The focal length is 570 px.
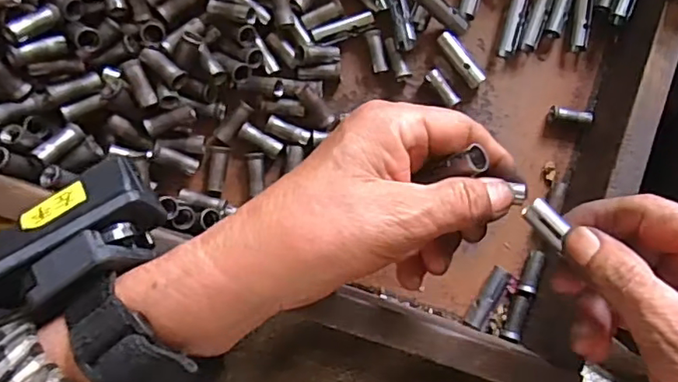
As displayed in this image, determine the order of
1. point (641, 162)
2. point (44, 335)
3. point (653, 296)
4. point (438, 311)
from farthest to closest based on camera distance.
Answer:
point (438, 311) > point (641, 162) > point (44, 335) > point (653, 296)

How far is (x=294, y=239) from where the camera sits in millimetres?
211

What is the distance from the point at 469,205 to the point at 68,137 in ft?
0.677

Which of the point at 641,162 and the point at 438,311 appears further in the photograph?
the point at 438,311

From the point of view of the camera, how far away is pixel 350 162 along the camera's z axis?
0.223 metres

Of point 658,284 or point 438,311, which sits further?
point 438,311

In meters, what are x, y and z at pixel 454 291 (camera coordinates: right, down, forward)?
(0.069, 0.058, 0.332)

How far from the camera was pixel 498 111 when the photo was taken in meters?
0.337

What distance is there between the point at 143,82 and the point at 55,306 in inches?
5.13

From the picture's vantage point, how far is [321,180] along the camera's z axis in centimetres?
22.0

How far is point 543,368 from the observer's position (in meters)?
0.275

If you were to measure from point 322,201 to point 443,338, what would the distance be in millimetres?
107

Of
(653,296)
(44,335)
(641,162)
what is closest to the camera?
(653,296)

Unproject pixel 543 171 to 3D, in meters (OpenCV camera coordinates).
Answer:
(0.125, -0.012, 0.333)

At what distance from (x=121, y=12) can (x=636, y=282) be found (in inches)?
11.05

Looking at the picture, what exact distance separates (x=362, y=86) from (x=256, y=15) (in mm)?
71

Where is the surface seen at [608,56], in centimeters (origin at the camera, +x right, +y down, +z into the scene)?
(17.0, -8.5, 33.6)

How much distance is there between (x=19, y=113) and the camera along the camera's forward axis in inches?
12.04

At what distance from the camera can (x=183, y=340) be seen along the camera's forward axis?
224 millimetres

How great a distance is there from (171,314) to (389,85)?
184 mm

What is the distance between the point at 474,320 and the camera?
322 millimetres

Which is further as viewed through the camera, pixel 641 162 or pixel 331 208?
pixel 641 162

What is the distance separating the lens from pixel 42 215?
0.787ft
